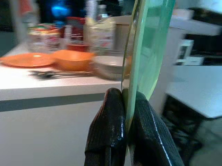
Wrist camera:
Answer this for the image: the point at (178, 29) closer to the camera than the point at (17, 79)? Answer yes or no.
no

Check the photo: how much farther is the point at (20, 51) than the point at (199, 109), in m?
~0.286 m

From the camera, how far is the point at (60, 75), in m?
~0.500 m

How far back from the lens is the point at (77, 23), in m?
~0.874 m

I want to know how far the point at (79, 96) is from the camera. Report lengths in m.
~0.493 m

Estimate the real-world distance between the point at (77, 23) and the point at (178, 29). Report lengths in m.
~0.601 m

